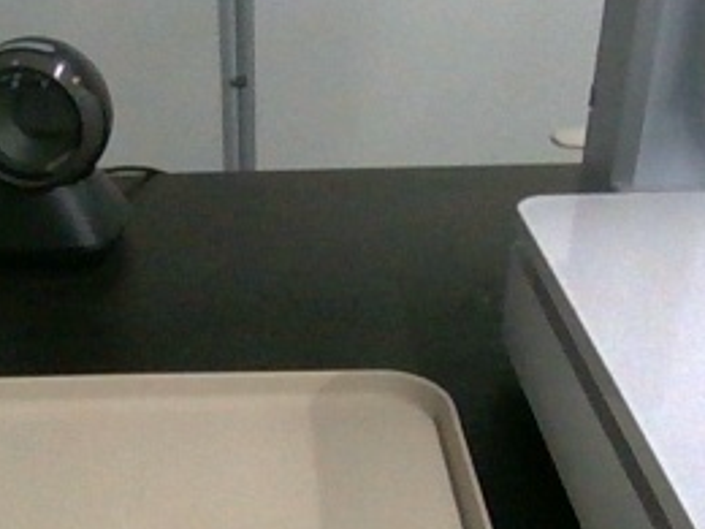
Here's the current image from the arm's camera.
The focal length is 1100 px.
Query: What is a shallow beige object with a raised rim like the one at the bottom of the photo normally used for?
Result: Holding or carrying items
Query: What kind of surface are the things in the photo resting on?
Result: They are resting on a flat, dark, nearly black tabletop.
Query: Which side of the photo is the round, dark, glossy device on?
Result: The left side
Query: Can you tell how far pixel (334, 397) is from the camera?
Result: It's roughly 546 mm from the lens.
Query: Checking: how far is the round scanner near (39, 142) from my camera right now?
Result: The round scanner near (39, 142) sits about 686 mm away.
